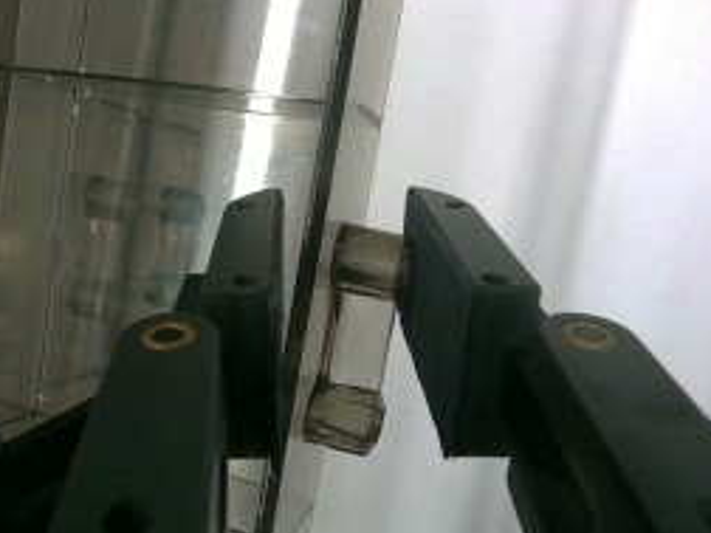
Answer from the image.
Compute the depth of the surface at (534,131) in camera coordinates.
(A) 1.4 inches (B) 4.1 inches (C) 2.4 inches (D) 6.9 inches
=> D
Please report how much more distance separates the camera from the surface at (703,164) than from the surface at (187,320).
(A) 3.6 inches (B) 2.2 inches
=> A
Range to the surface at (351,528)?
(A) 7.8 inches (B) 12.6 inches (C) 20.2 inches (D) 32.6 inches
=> A
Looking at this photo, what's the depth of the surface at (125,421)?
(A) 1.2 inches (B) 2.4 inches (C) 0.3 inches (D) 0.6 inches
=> B
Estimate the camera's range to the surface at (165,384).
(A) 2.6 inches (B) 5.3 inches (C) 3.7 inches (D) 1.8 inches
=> A
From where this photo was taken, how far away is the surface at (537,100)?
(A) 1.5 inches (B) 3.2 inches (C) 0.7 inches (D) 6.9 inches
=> D
